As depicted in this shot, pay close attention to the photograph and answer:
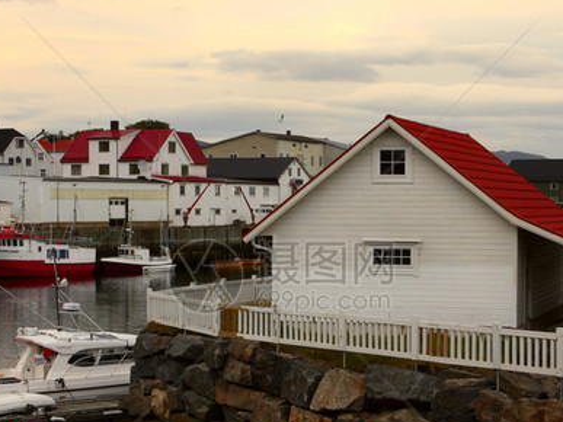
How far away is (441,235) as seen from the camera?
20.7 metres

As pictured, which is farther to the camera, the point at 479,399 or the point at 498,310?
the point at 498,310

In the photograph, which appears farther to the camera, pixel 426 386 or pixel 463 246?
pixel 463 246

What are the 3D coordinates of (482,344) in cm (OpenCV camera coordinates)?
(342, 227, 1646)

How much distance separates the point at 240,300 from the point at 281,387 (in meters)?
4.95

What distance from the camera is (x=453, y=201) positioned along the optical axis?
20716mm

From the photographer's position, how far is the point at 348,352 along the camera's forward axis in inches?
737

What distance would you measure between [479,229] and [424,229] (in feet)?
3.87

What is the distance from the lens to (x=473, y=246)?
67.3 ft

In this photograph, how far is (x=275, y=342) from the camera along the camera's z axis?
19.6 meters

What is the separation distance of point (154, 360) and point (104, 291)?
4736cm

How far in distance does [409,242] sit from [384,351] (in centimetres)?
388

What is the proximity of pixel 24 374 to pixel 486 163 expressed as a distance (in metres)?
15.5

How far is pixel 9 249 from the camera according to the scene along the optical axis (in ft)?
252

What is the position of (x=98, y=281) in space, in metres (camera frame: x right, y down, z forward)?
(-14.42, 5.57, 76.31)

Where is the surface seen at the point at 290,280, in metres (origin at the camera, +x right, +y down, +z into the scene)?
(0.20, 1.60, 22.46)

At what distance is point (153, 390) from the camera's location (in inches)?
851

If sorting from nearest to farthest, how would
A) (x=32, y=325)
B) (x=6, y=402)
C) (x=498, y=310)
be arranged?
1. (x=498, y=310)
2. (x=6, y=402)
3. (x=32, y=325)

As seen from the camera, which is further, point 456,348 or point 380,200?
point 380,200

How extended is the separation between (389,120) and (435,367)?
6.08 metres

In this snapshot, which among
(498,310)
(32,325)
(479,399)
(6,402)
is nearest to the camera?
(479,399)

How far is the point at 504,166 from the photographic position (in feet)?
79.7

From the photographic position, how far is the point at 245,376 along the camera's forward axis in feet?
63.0
